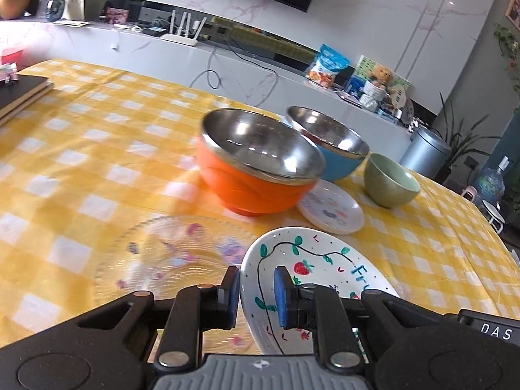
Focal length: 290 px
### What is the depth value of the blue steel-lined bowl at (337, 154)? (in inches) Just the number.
12.5

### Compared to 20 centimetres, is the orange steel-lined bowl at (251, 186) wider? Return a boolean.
false

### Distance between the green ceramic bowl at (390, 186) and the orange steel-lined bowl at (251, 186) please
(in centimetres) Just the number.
22.3

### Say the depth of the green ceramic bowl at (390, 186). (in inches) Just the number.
14.0

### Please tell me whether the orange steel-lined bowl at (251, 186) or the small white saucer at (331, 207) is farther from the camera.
small white saucer

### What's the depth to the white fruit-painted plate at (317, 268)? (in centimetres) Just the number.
19.3

